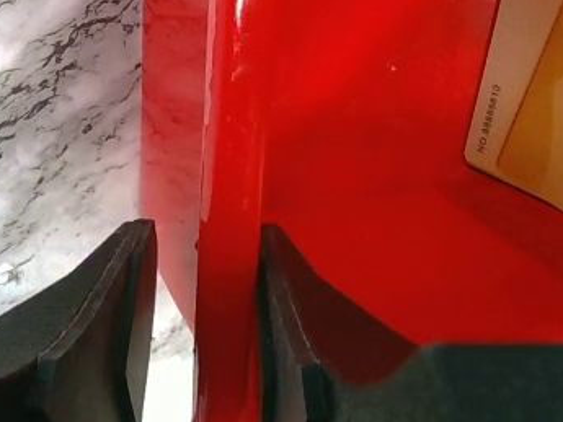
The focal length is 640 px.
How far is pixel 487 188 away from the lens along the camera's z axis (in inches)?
9.12

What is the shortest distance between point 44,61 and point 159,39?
3.1 cm

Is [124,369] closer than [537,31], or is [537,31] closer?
[124,369]

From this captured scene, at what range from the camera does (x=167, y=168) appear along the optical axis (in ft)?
0.532

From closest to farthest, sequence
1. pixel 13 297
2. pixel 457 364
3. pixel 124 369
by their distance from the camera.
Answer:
pixel 457 364, pixel 124 369, pixel 13 297

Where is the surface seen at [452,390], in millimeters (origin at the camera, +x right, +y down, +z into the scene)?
(9, 9, 34)

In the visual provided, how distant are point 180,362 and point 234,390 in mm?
100

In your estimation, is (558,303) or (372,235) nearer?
(558,303)

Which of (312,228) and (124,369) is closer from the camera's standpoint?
(124,369)

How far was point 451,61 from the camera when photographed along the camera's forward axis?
8.40 inches

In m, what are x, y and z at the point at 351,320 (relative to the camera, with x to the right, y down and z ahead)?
(0.009, 0.015, 0.090)

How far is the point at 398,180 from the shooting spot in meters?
0.228

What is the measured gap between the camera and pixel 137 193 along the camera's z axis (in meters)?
0.188

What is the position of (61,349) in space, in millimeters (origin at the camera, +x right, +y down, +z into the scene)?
(-26, 16, 75)

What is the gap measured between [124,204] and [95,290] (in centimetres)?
9.3

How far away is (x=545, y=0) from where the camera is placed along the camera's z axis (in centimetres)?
19.6

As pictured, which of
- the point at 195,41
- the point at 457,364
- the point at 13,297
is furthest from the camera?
the point at 13,297

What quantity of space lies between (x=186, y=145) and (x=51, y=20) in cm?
4.8

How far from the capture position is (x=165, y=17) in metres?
0.148

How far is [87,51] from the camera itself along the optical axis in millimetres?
161

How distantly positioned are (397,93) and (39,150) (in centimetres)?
11.4

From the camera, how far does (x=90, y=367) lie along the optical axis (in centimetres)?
7.8

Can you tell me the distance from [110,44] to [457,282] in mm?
119
